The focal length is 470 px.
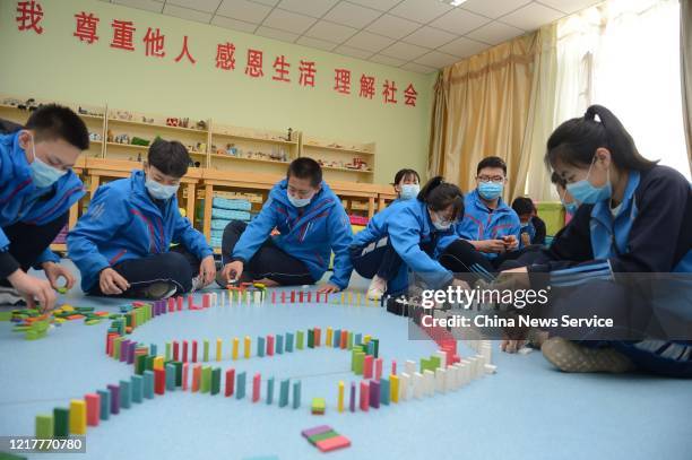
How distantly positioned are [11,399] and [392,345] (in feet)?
3.75

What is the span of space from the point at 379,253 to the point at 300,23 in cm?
363

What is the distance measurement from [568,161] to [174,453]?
1383 millimetres

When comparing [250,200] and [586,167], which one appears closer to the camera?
[586,167]

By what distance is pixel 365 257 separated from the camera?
2.86 meters

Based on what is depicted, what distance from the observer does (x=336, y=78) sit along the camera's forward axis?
251 inches

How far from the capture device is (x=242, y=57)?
5789 mm

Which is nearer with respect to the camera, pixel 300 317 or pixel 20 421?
pixel 20 421

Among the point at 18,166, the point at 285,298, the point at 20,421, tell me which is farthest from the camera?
the point at 285,298

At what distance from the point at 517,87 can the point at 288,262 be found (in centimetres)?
384

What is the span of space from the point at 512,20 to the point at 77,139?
184 inches

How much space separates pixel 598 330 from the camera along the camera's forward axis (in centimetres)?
144

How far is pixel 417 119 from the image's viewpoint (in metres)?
6.93

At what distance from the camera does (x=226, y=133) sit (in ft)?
18.4

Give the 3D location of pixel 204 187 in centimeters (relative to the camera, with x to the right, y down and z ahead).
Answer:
(-145, -44, 481)

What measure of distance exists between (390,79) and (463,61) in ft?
3.35

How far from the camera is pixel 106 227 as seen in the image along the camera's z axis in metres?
2.19

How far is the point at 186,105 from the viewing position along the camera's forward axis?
5.52m

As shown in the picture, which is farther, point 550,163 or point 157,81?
point 157,81

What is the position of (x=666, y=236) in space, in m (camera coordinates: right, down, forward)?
(0.93, 0.02, 1.37)

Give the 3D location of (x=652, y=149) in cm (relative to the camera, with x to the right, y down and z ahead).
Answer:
(270, -71, 415)

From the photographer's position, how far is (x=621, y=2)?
4.36m

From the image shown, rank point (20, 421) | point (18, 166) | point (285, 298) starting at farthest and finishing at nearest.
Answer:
point (285, 298), point (18, 166), point (20, 421)
